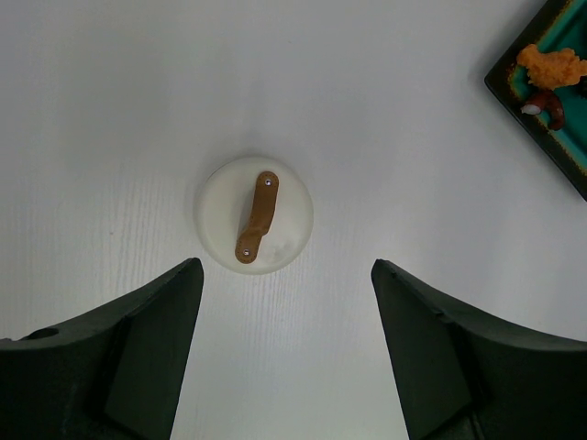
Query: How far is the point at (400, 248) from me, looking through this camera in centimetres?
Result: 37.1 cm.
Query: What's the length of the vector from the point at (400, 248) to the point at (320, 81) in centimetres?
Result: 18.5 cm.
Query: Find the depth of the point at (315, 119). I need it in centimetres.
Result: 33.5 cm.
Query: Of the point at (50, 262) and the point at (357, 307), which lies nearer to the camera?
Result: The point at (50, 262).
